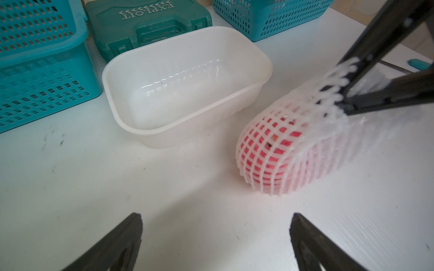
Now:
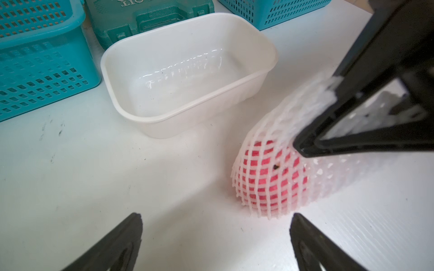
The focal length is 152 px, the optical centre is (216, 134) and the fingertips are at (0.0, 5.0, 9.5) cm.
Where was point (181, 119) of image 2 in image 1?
[179, 130]
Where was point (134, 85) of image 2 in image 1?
[134, 95]
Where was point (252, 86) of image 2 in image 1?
[249, 96]
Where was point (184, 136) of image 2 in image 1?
[182, 146]
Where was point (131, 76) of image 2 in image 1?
[131, 87]
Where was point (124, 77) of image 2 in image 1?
[124, 89]
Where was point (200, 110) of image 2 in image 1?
[198, 121]
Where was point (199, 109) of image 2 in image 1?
[196, 121]
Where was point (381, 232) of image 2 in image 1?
[372, 239]
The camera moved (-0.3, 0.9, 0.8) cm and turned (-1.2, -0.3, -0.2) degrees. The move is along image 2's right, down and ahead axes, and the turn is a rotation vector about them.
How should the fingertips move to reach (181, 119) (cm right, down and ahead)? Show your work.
In image 1: (179, 130)
Lens distortion: small
Corrected for the turn = (179, 130) rotated by (1.2, 0.3, 0.2) degrees = (180, 127)
Parallax in y = 127 - 119 = 8 px, too small to triangulate
Estimated depth ~ 19.9 cm
Right of the camera ~ -4.6 cm
Down from the camera ~ -1.8 cm
From the fingertips = (right, down, depth) - fingertips = (-4.6, -1.8, 19.9) - (0.0, 5.0, 9.5) = (-4.6, -6.8, 10.4) cm
Between the fingers? no
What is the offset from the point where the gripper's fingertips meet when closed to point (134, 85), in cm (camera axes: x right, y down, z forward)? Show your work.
In image 1: (134, 95)
Lens distortion: small
Corrected for the turn = (134, 95) rotated by (1.2, 0.3, 0.2) degrees = (135, 91)
Parallax in y = 91 - 85 = 6 px, too small to triangulate
Estimated depth ~ 26.7 cm
Right of the camera ~ -14.4 cm
Down from the camera ~ -8.1 cm
From the fingertips = (right, down, depth) - fingertips = (-14.4, -8.1, 26.7) - (0.0, 5.0, 9.5) = (-14.4, -13.1, 17.2) cm
Between the fingers? no
